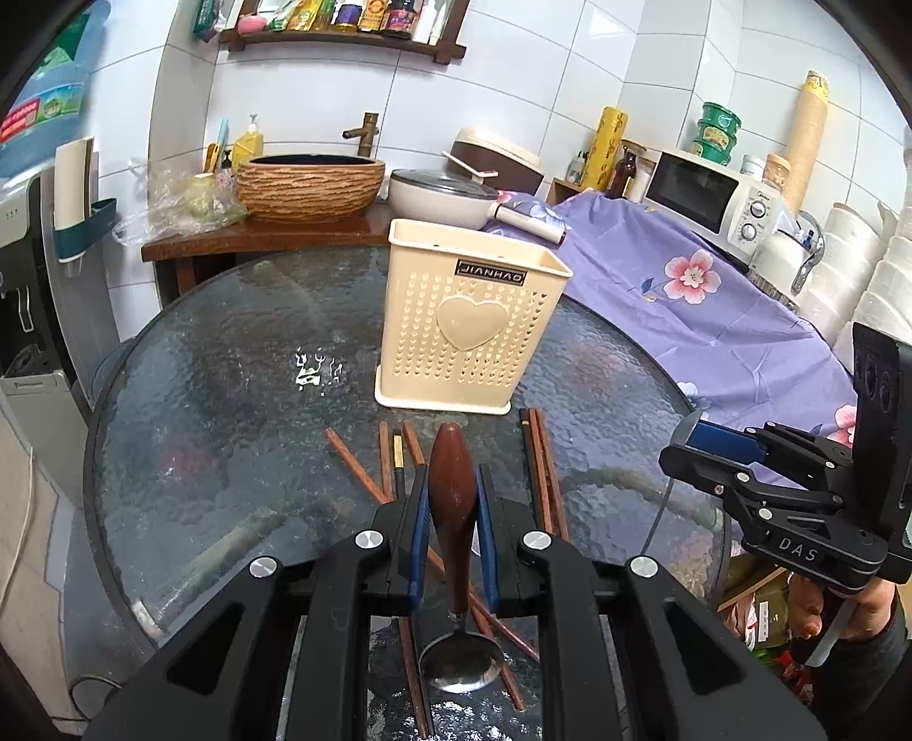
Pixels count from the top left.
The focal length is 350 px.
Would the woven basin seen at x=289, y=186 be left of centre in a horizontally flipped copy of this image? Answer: no
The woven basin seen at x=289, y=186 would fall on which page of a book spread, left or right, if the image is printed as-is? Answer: left
